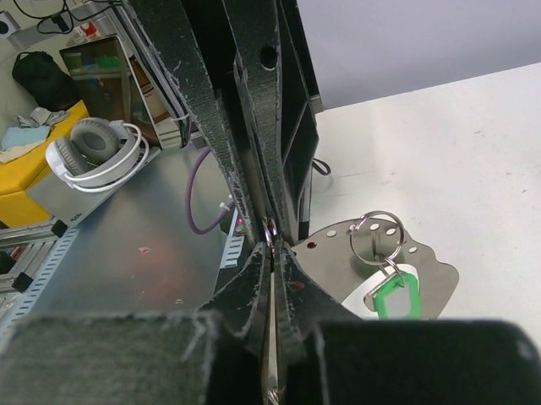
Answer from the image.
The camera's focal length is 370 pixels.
From where the picture was taken, the surface at (47, 90) is about 2.668 m away.
The photo places the surface at (79, 202) at a depth of 0.741 m.
The surface at (246, 153) and the surface at (60, 271) are 0.626 m apart.
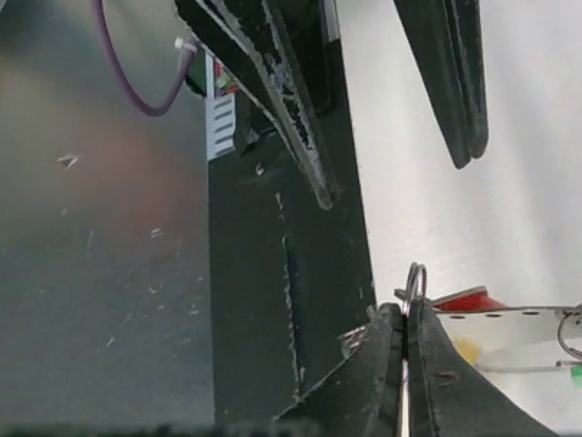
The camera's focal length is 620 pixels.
From where the picture was taken, the surface at (431, 429) is about 0.073 m away.
The photo places the surface at (329, 131) at a depth of 0.465 m.
The surface at (329, 131) and the surface at (431, 429) are 0.402 m apart.
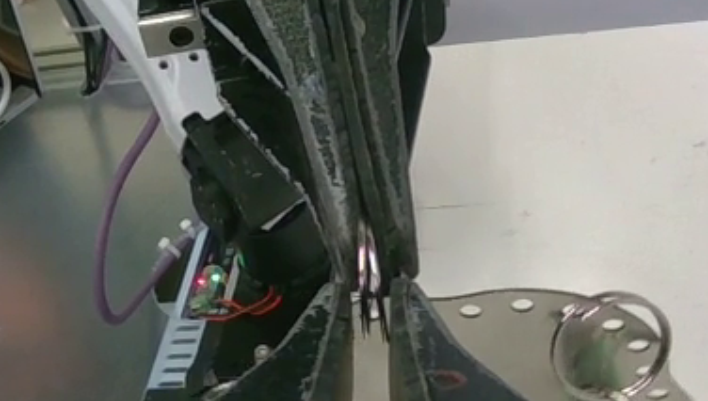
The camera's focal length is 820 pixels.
From where the picture was taken, the surface at (577, 70) is about 0.685 m away.
The photo places the surface at (48, 191) at a depth of 0.719 m.
The surface at (688, 68) and the surface at (119, 343) are 0.493 m apart.
